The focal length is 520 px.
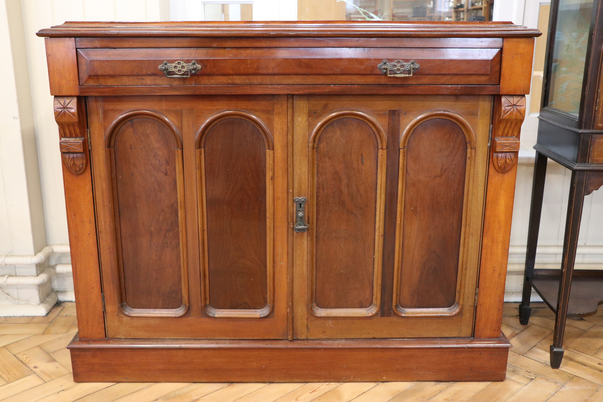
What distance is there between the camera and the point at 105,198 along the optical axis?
69.0 inches

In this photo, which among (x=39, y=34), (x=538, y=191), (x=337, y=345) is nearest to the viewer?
(x=39, y=34)

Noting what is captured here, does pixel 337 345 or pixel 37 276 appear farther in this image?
pixel 37 276

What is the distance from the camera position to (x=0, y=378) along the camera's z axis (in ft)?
6.40

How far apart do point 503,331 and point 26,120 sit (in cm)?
227

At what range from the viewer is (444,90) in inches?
64.7

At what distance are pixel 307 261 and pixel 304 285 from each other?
3.7 inches

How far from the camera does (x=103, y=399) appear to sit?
1828 mm

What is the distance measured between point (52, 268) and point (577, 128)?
7.64ft

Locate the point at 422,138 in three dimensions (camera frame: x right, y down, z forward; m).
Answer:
(0.40, -0.21, 1.72)

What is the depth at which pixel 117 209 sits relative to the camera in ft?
5.84

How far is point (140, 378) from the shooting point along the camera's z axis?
6.31 feet

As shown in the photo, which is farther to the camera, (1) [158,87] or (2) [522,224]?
(2) [522,224]

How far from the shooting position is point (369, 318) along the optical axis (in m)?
1.87

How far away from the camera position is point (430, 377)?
193 cm

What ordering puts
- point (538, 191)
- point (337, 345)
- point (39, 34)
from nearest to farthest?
point (39, 34) → point (337, 345) → point (538, 191)

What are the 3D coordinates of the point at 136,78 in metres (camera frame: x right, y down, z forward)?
(-0.52, -0.38, 1.63)

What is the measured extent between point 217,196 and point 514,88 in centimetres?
102

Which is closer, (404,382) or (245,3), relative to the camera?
(404,382)

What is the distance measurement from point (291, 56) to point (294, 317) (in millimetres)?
907

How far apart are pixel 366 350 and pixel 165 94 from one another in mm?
1133

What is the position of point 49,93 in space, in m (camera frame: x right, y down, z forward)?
(-1.10, -0.47, 2.27)

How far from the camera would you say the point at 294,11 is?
2328mm
